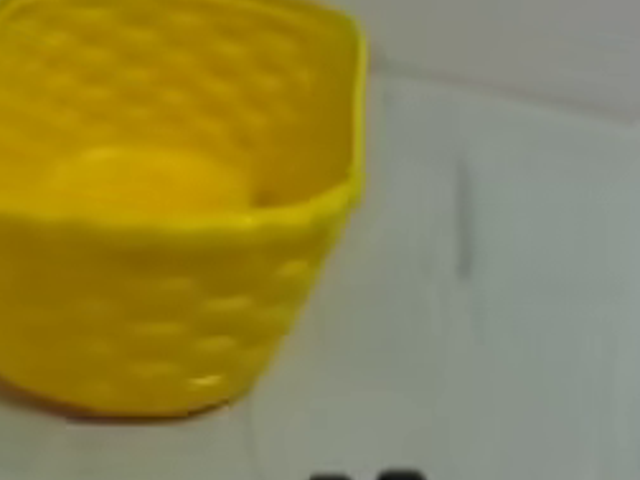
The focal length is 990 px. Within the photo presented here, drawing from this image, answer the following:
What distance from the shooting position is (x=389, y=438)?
0.44 meters

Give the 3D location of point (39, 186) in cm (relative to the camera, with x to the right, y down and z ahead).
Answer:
(-15.3, -3.1, 52.4)

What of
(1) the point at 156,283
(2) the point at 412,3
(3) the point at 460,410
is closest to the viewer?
(1) the point at 156,283

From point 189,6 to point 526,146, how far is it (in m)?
0.25

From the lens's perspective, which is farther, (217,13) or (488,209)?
(488,209)

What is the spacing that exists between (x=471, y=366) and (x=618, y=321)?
100 mm

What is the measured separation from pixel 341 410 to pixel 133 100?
0.23 meters

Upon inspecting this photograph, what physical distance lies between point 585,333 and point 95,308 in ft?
0.88

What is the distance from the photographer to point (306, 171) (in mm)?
517

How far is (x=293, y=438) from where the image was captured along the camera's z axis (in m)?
0.43

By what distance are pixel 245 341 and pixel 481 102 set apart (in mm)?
354

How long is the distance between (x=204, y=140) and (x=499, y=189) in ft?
0.61

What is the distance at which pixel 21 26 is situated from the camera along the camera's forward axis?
49.5 cm

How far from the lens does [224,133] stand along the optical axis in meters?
0.57

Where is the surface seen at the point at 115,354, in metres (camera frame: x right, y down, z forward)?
(-0.082, 0.045, 0.388)

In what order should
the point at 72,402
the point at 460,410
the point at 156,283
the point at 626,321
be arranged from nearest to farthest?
the point at 156,283 → the point at 72,402 → the point at 460,410 → the point at 626,321

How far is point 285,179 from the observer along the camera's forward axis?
1.803 feet

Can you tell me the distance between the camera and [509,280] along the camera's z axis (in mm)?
539

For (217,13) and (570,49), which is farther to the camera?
(570,49)

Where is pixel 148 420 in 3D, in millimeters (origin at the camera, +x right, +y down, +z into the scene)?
(-76, 79, 428)

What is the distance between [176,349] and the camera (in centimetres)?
38.9

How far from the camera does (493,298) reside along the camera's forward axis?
1.716 ft

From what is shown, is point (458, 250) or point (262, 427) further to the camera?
point (458, 250)
